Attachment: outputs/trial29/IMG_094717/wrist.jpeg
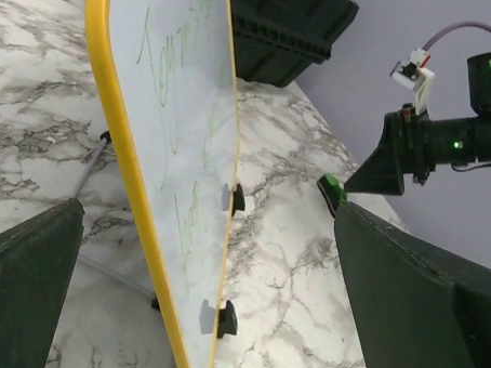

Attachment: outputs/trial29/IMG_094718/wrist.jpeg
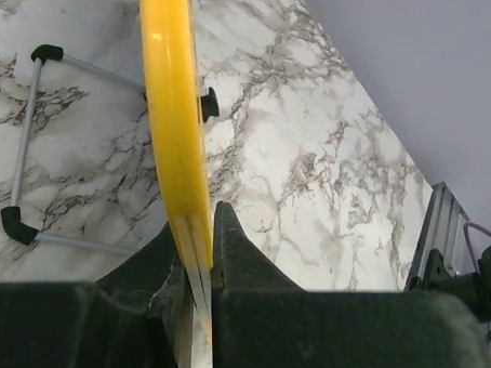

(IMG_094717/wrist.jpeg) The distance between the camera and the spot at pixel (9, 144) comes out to 33.6 centimeters.
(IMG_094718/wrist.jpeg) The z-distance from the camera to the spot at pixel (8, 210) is 24.9 centimeters.
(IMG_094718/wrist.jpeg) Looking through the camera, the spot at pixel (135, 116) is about 35.5 centimeters away.
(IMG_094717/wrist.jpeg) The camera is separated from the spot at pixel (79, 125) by 40.1 centimeters.
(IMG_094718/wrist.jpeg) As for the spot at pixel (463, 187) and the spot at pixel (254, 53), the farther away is the spot at pixel (463, 187).
